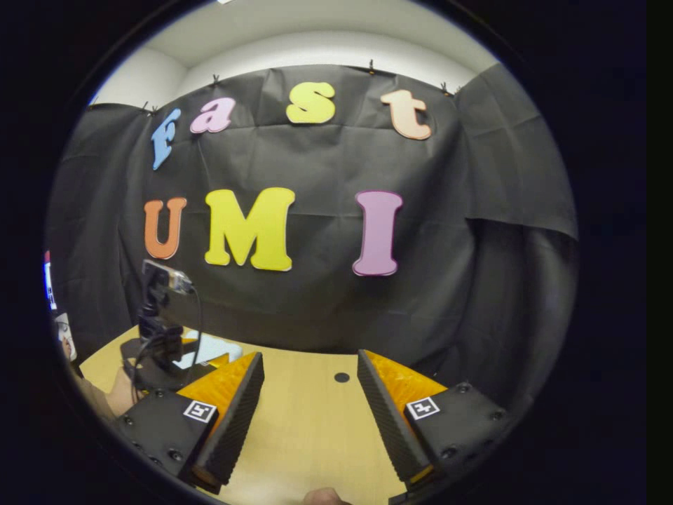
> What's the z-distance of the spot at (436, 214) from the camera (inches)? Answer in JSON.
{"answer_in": 31.6}
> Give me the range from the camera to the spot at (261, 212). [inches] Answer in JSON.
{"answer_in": 30.7}
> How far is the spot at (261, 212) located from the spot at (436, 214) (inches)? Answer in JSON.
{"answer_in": 25.1}
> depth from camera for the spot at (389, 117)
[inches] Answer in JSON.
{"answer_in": 29.3}
